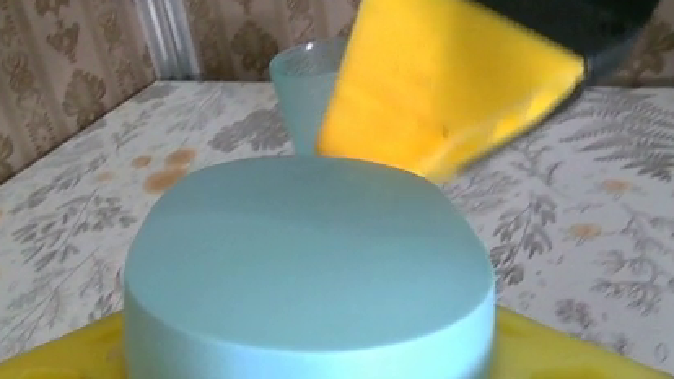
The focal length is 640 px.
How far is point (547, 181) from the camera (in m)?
0.453
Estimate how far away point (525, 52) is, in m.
0.145
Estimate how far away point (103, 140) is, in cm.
66.3
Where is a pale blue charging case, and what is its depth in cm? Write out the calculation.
Position in the image: (311, 293)
Edge pixels: (126, 326), (494, 326)
Size in pixels = 494 − 126 = 368 px
Actual size ≈ 3.5 cm
Distance from the camera = focal length × actual size / size in pixels = 640 × 3.5 / 368 = 6.1 cm
